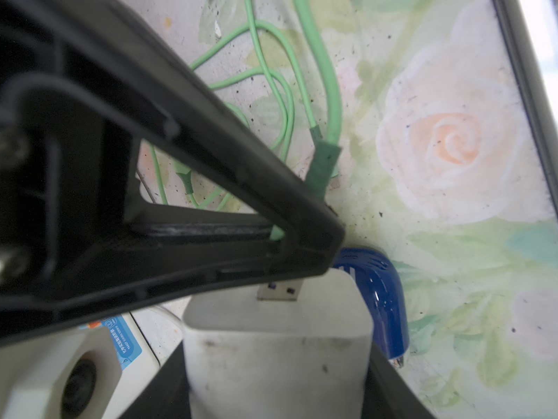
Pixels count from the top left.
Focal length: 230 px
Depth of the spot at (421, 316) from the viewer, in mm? Around 155 millimeters
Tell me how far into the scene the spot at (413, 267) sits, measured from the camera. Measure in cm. Around 15 centimeters
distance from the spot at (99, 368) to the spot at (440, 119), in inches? Around 7 inches
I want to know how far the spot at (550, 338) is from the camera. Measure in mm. Around 126 millimeters
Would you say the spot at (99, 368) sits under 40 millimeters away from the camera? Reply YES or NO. NO
